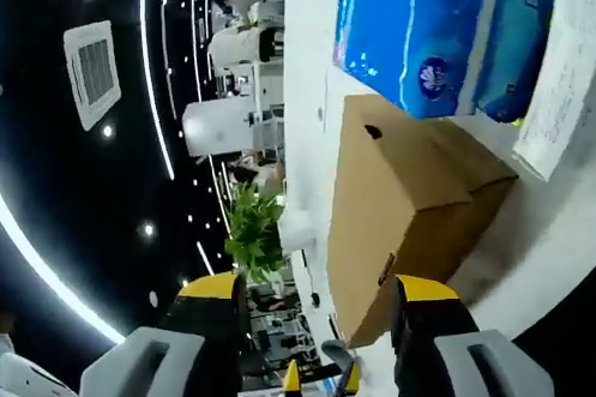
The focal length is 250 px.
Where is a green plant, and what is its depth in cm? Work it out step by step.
Pixel: (256, 212)
Edge pixels: (232, 234), (278, 232)
Apparent size = √((278 - 232)² + (234 - 232)²) = 46 px
Physical size ≈ 16.1 cm
Depth = focal length × physical size / apparent size = 250 × 16.1 / 46 = 87.5 cm
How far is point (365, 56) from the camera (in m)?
0.131
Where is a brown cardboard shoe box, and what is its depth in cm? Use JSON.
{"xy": [421, 188], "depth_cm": 13.4}
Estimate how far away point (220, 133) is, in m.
5.269
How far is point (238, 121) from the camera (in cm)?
523.1
